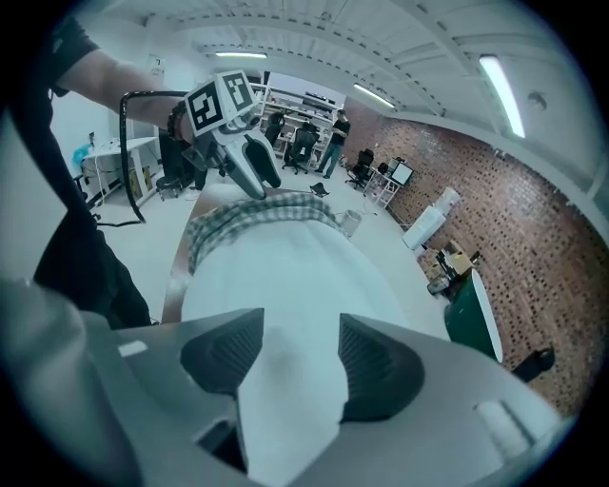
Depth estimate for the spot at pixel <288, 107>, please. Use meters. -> around 2.750 m
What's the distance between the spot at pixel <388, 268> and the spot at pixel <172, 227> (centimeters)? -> around 269.8 cm
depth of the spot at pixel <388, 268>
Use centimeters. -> around 178.6 cm
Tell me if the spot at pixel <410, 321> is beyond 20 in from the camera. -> yes
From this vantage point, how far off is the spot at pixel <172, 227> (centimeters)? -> around 125.2 cm
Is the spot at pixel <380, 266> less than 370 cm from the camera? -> yes
